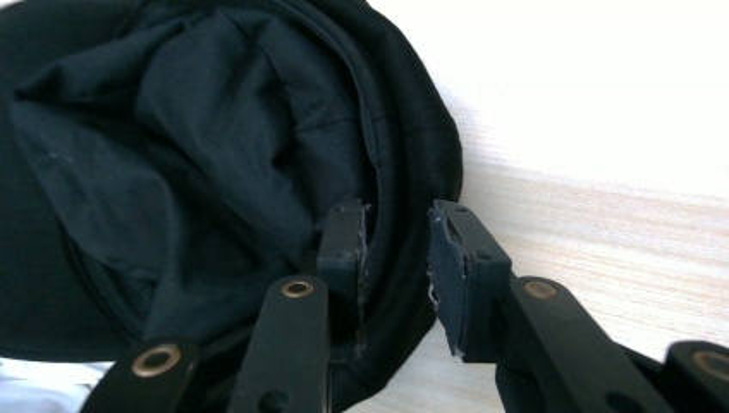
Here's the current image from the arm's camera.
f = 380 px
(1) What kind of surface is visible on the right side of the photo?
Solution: Pale wood-grain surface
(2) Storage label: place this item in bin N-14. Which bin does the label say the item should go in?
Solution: The item should go in bin N-14.
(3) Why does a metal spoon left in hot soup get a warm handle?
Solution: Metal conducts heat well, so heat travels from the soup up to the handle.
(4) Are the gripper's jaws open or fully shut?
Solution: Open
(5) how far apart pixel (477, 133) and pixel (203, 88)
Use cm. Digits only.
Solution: 12.4
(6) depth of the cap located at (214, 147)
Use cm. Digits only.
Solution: 14.9
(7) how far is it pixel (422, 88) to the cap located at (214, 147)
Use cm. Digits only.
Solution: 8.5
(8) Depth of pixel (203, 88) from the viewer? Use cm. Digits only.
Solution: 15.5
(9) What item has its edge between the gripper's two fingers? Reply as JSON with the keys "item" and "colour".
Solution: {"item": "cap", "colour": "black"}
